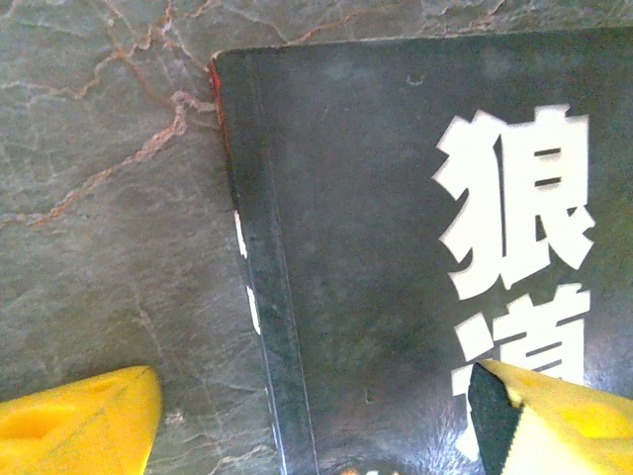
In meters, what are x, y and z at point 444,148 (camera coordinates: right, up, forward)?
(0.031, 0.021, 0.091)

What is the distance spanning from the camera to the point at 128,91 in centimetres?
8.5

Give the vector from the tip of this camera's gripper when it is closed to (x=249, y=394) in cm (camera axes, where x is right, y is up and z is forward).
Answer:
(-1.7, -0.6, 0.8)

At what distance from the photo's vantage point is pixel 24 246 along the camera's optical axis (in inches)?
3.24

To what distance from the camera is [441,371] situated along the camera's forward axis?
0.331 feet

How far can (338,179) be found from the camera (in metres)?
0.085

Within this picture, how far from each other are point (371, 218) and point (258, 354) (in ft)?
0.151

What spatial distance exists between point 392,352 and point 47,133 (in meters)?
0.092

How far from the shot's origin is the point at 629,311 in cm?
11.9

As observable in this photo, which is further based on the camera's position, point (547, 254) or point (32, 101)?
point (547, 254)

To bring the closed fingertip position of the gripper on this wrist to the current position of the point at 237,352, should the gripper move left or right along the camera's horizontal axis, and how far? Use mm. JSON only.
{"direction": "left", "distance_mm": 20}

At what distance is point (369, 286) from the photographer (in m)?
0.091

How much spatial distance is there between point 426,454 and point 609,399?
0.050 meters

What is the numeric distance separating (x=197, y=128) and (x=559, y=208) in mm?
95

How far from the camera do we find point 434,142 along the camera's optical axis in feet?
0.294

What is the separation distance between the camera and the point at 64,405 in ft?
0.236

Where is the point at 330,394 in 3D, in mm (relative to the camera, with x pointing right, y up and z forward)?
(5, -37, 92)

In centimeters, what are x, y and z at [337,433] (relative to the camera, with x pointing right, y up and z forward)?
(0.6, -4.8, 9.4)

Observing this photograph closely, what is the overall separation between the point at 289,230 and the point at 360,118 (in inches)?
1.13

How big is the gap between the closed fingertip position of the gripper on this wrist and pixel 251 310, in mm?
24

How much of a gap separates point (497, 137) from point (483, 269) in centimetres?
3.3

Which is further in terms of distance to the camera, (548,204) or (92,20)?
(548,204)

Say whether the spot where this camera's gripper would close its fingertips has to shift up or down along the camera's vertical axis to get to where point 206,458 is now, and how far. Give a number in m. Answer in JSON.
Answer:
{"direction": "down", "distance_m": 0.022}

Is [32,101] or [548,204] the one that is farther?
[548,204]

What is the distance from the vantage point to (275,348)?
0.284ft
